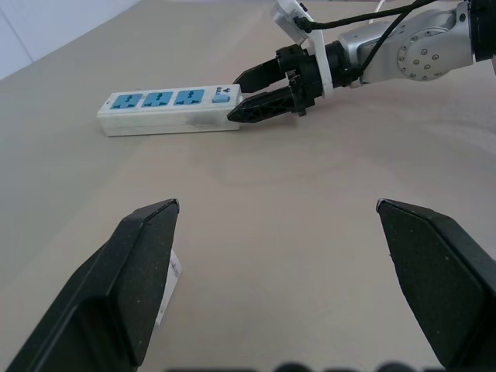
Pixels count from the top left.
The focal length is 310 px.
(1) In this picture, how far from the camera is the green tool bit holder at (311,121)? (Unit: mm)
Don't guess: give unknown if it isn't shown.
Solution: unknown
